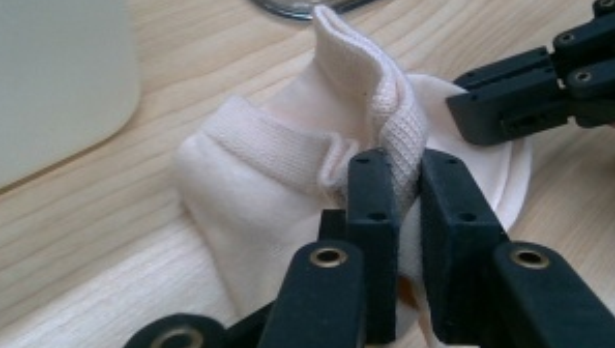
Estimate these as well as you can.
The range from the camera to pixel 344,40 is 108 millimetres.
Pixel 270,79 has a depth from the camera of 195 millimetres.
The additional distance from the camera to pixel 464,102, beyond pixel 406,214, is 56 millimetres.
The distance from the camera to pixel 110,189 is 159 millimetres.
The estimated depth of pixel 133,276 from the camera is 144 millimetres.
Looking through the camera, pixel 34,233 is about 148 millimetres away.
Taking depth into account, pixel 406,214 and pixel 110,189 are 106 millimetres apart.
